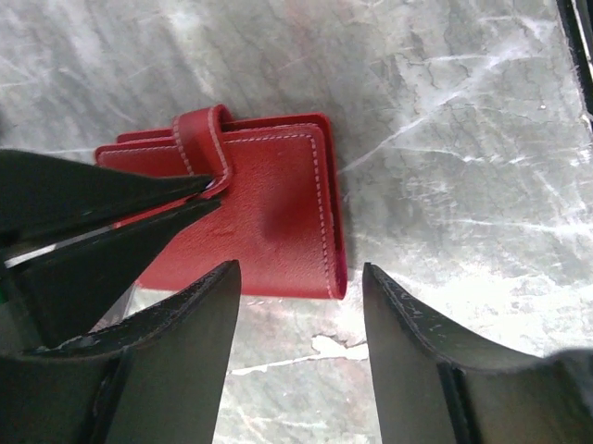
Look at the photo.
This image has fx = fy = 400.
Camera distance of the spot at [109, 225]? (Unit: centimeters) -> Approx. 13.8 centimeters
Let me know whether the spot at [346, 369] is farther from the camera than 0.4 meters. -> No
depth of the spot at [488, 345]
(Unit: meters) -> Approx. 0.074 meters
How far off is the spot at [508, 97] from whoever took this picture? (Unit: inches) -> Approx. 5.2 inches
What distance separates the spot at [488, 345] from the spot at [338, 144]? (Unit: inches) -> Approx. 4.0 inches
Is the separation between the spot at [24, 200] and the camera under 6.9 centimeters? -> No
